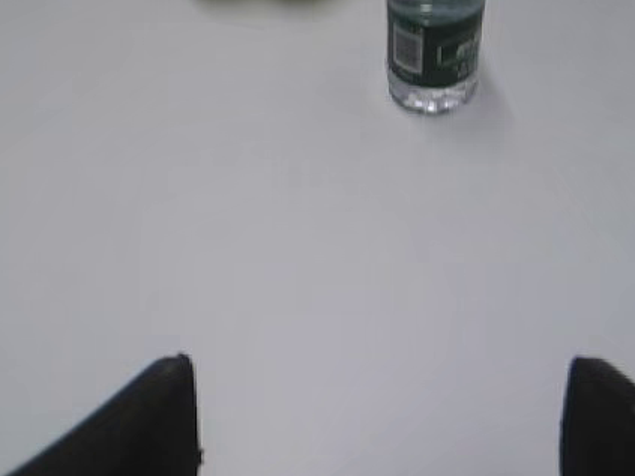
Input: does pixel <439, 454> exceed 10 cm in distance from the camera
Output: yes
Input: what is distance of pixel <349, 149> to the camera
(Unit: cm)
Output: approx. 45.5 cm
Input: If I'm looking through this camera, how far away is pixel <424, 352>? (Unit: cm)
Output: approx. 37.3 cm
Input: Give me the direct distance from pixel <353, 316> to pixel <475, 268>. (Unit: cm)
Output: approx. 7.2 cm
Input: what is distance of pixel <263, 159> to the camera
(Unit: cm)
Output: approx. 45.6 cm
